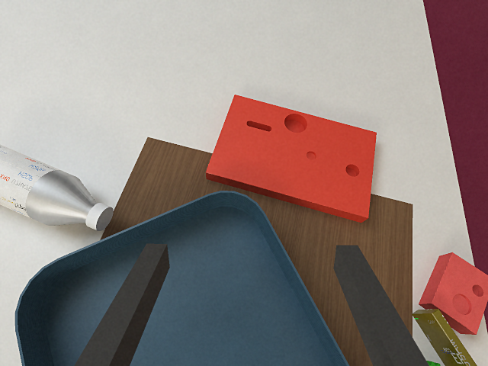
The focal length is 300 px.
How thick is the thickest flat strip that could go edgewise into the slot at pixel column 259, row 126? 0.010 m
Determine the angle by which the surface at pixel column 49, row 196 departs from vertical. 63 degrees
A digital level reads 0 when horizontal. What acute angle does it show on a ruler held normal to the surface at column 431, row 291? 0 degrees
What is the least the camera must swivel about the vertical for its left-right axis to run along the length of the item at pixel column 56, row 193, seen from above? 22 degrees
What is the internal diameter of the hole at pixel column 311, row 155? 0.014 m
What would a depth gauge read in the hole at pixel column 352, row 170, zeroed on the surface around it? 0.011 m
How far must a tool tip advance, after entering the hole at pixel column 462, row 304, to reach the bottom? 0.004 m
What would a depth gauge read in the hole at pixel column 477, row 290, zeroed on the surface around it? 0.008 m
